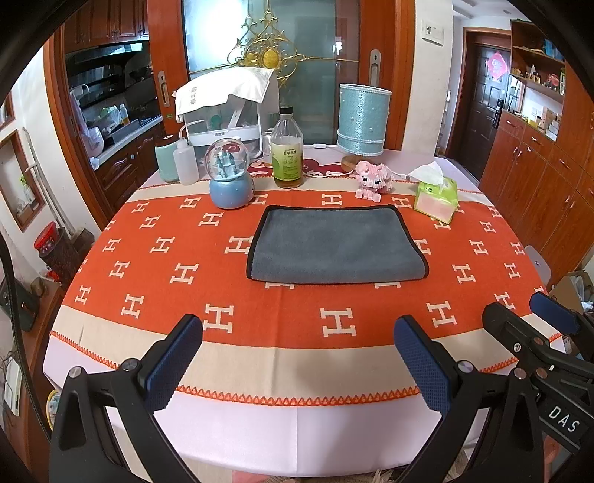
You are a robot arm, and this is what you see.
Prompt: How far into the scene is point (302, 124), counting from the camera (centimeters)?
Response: 75.4 cm

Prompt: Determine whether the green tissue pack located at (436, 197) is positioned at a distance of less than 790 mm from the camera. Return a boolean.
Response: true

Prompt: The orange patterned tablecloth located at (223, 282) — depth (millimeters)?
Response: 355 mm

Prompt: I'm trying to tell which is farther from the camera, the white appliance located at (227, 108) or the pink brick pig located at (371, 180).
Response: the white appliance

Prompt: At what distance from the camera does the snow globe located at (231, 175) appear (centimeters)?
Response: 45.1 cm

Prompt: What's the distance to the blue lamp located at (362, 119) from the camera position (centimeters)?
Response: 47.4 cm

